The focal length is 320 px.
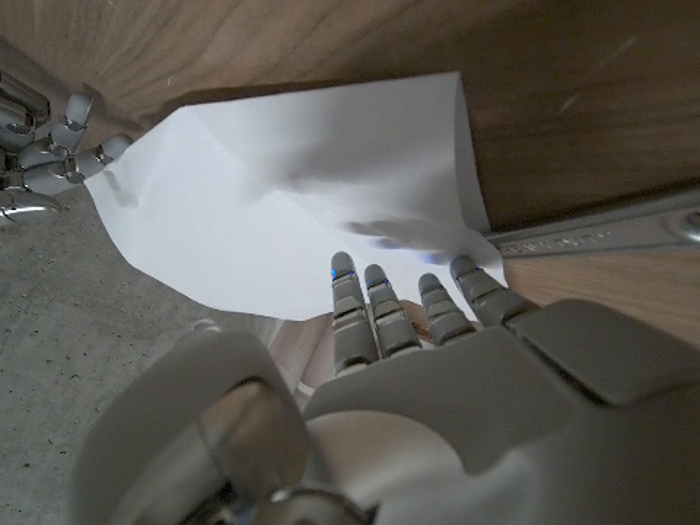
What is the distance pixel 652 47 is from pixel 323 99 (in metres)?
0.09

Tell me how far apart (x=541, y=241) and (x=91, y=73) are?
0.30m

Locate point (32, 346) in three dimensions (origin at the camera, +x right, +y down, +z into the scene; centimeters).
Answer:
(-62.0, 15.1, 62.4)

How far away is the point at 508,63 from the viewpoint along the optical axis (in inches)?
3.28

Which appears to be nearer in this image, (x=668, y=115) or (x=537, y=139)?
(x=668, y=115)

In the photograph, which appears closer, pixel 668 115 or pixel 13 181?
pixel 668 115

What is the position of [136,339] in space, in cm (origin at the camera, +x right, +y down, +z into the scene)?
(-49.8, 16.4, 74.7)

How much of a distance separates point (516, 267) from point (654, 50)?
135 millimetres

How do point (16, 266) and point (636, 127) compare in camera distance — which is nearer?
point (636, 127)

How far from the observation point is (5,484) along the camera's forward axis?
62.8 cm

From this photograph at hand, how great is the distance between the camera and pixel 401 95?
0.11 metres

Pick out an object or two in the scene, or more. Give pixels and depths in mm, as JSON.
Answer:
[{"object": "wrench", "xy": [645, 226], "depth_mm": 105}]

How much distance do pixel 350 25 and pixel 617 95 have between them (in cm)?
7.0

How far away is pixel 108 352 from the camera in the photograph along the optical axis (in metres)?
0.71

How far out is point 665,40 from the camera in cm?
6.5

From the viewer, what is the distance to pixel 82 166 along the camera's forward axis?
0.937ft

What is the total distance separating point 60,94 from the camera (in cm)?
32.4

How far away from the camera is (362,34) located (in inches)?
3.76
